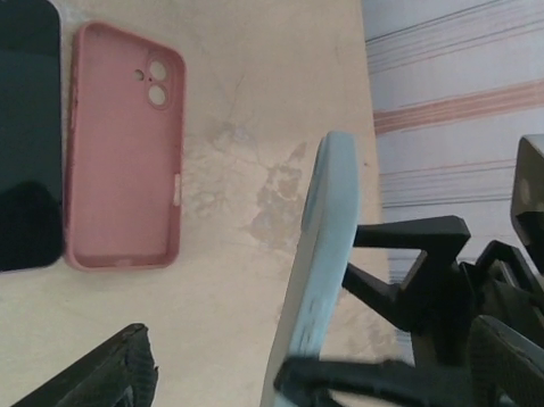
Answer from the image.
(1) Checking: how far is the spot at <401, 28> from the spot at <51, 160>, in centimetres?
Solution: approx 49.3 centimetres
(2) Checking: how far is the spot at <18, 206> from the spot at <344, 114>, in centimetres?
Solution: approx 35.2 centimetres
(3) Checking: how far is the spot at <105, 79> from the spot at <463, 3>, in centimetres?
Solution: approx 45.5 centimetres
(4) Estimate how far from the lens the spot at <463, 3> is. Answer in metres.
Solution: I'd say 0.526 metres.
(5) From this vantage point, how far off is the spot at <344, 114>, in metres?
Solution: 0.496 metres, roughly.
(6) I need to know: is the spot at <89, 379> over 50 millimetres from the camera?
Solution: yes
